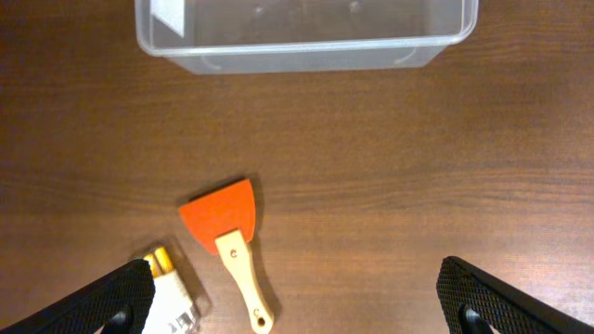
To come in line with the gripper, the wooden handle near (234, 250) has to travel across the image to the right.
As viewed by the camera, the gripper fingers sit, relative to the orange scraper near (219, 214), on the right.
